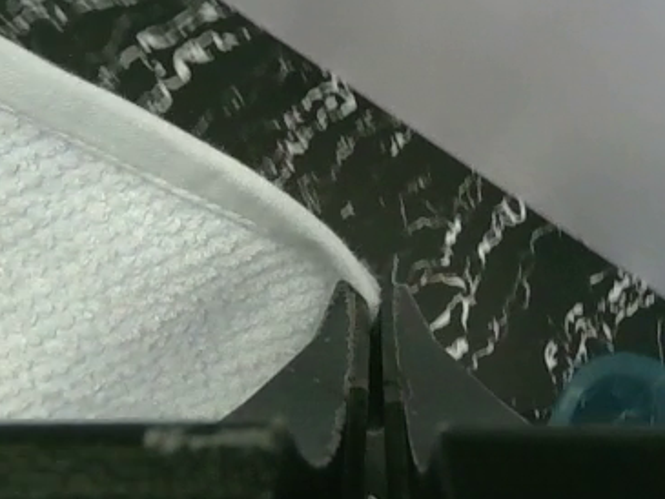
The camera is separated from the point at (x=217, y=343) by 6.7 inches.
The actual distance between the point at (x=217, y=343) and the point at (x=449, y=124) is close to 22.4 inches.
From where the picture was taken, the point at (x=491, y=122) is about 26.4 inches away.
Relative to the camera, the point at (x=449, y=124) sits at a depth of 27.6 inches.
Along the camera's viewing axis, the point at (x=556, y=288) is 26.4 inches out.
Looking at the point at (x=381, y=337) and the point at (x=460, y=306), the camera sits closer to the point at (x=381, y=337).
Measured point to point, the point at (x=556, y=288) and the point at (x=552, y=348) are 2.5 inches apart.
